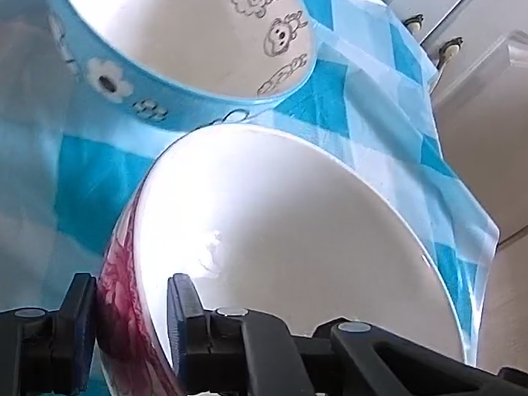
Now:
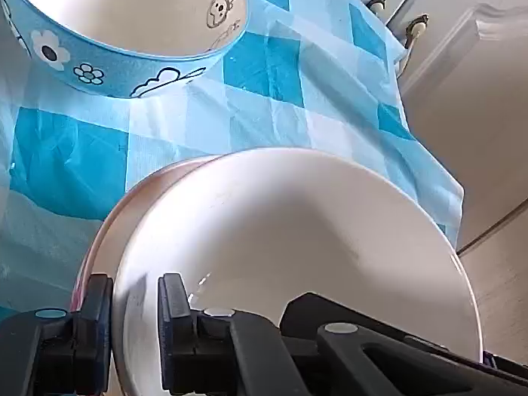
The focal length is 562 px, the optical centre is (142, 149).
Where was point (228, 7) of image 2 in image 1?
[292, 36]
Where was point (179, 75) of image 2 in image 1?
[247, 115]
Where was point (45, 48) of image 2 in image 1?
[103, 79]
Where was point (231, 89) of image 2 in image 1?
[279, 117]
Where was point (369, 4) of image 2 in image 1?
[407, 23]
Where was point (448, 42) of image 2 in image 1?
[478, 65]
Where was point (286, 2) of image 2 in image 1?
[330, 20]
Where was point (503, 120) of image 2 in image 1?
[521, 144]
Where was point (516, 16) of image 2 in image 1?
out of view
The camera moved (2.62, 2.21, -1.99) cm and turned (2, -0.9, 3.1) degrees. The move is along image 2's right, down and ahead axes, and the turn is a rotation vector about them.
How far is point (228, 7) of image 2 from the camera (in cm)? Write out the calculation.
Same point in image 1: (292, 36)
Lens distortion: too large to triangulate
Depth ≈ 25.9 cm
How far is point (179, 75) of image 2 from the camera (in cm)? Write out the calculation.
Same point in image 1: (247, 115)
Lens distortion: small
Corrected for the turn = (247, 115) rotated by (-2, 0.9, -3.1) degrees = (255, 129)
Parallax in x = 255 - 179 = 76 px
Pixels from centre = 255 - 142 = 113 px
Depth = (focal length × move right - pixels from centre × move ahead) / parallax = (562 × 2.62 - 113 × (-1.99)) / 76 = (1472.44 - (-224.87)) / 76 = 1697.31 / 76 = 22.3 cm
